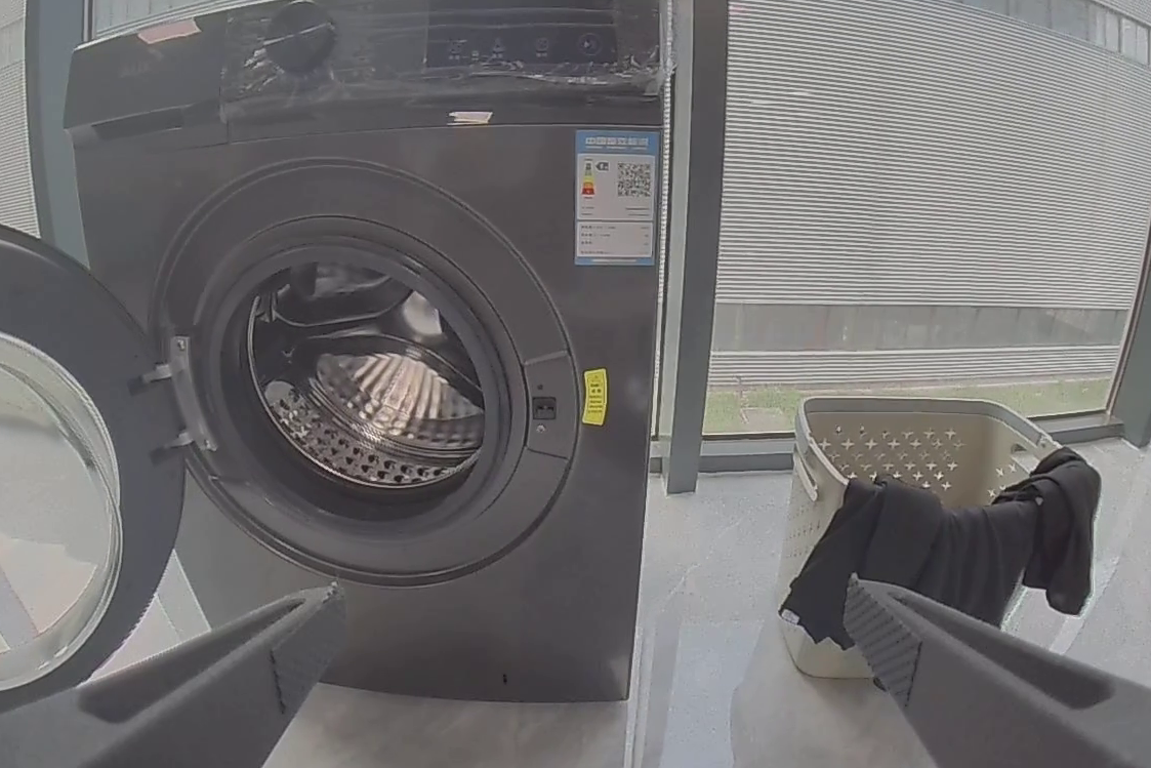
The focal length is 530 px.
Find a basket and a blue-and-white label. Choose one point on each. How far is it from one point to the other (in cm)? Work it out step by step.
Basket: pixel (964, 453), depth ≈ 74.3 cm
Blue-and-white label: pixel (616, 186), depth ≈ 41.5 cm
Gap across the image ≈ 67.5 cm
Depth gap = 74.3 − 41.5 = 32.8 cm
Straight-line distance = √(gap across the image² + depth gap²) = √(67.5² + 32.8²) = 75.0 cm
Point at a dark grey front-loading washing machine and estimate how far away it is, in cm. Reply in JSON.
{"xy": [370, 218], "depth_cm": 42.3}
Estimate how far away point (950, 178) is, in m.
1.04
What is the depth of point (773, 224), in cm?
108.1
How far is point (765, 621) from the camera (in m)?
0.76
